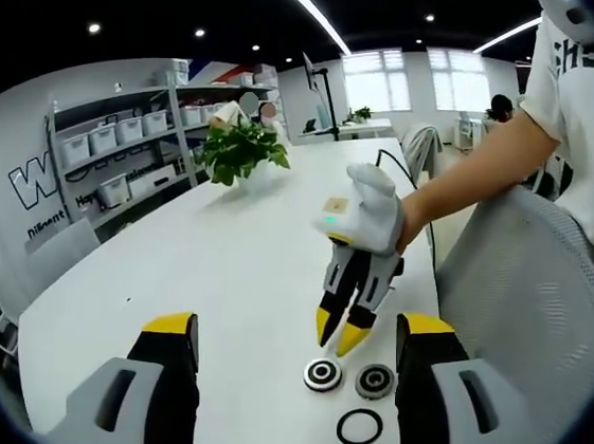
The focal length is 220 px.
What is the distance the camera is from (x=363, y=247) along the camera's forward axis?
201 millimetres

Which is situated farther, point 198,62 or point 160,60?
point 198,62

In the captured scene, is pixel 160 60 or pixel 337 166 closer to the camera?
pixel 337 166

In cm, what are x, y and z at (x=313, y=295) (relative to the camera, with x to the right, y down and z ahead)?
(2.6, 11.6, 34.1)

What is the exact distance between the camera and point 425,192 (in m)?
0.246

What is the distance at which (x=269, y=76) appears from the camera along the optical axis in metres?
3.869

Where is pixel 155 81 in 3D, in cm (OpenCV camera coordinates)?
(-180.1, -171.8, 197.2)

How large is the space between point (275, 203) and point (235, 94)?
355.6 centimetres

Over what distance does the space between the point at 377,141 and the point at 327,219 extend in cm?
166.6

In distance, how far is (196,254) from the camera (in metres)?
0.525

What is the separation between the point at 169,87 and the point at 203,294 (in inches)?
101.32

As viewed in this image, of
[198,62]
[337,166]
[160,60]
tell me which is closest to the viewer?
[337,166]

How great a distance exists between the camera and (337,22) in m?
3.017

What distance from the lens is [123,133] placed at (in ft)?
4.913

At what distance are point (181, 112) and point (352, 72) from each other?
4445 mm

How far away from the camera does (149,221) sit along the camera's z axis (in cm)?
85.6

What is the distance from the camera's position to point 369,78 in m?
4.567

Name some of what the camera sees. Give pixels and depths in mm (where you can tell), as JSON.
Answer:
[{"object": "loose black rubber ring", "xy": [360, 427]}, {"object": "potted plant", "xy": [237, 153], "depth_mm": 790}]
